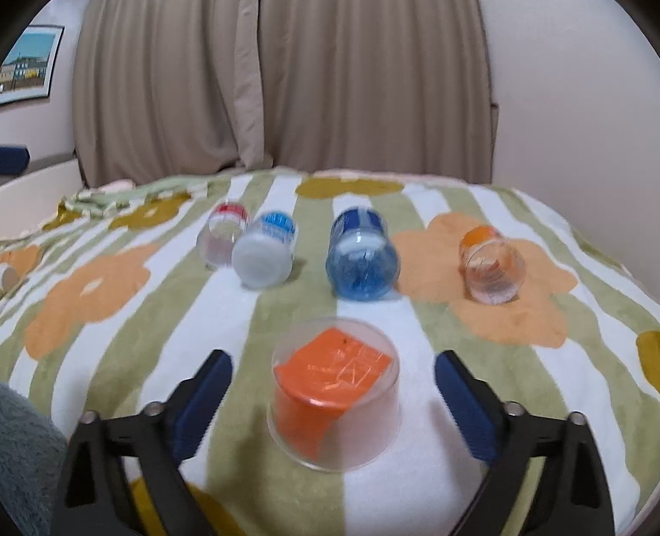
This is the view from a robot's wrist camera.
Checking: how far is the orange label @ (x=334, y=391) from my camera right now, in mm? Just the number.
94

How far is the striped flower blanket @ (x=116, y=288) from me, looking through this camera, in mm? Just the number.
256

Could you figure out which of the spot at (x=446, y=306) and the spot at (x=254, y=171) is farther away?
spot at (x=254, y=171)

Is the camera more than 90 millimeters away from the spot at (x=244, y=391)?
Yes.

